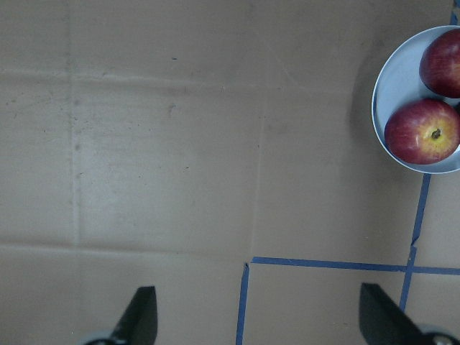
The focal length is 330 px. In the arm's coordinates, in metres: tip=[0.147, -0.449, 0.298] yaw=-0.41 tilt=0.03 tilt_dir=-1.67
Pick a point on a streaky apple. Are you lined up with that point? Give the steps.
Streaky apple: at (422, 131)
Going straight down, the gripper lands at: (240, 187)
Error right in the picture: about 0.205 m
Error up in the picture: about 0.073 m
Picture right, in the arm's axes = (cos(yaw), sin(yaw)) = (cos(-0.41), sin(-0.41)) = (0.917, -0.399)
Picture up, in the arm's axes = (-sin(yaw), cos(yaw)) = (0.399, 0.917)
Move = error right * picture right + error up * picture up = 0.205 * (0.917, -0.399) + 0.073 * (0.399, 0.917) = (0.217, -0.015) m
Goal = tip + move = (0.147, -0.449) + (0.217, -0.015) = (0.364, -0.464) m
Length of the move = sqrt(0.217^2 + (-0.015)^2) = 0.218 m
Lined up (within 0.02 m)? 0.218 >= 0.02, so no
